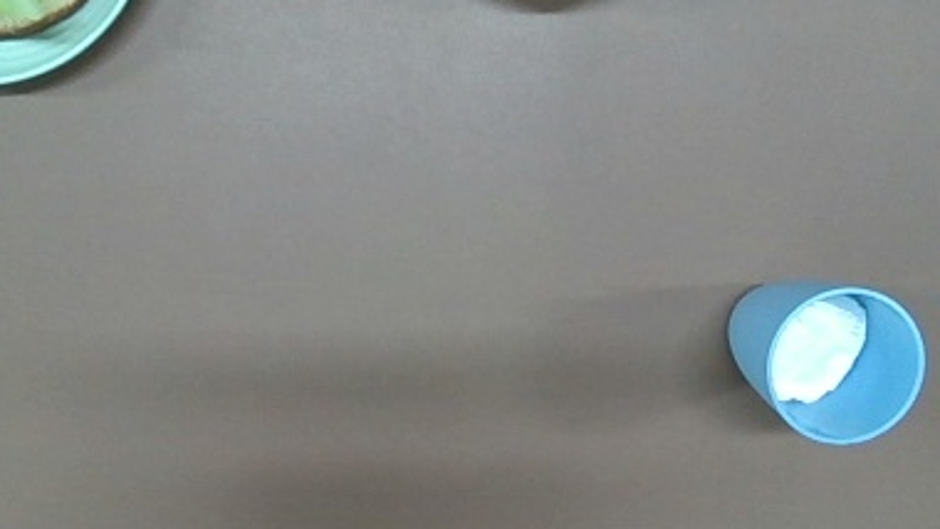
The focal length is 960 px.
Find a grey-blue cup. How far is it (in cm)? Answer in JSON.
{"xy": [879, 394], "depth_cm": 49.9}
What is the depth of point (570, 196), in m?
0.552
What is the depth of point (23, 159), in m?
0.543
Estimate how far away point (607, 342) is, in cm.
56.5
